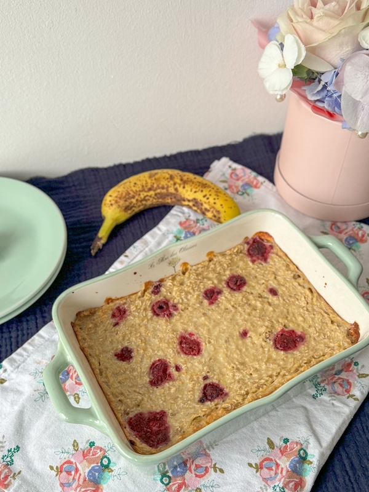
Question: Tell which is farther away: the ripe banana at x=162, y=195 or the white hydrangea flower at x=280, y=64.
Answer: The ripe banana.

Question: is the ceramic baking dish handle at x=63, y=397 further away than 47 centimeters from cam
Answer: Yep.

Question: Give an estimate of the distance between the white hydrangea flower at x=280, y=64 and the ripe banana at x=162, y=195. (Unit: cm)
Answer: 24.7 centimeters.

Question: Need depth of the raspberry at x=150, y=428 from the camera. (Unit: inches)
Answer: 30.4 inches.

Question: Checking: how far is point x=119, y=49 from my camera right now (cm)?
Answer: 91.9 centimeters.

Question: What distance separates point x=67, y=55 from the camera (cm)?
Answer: 90.6 centimeters.

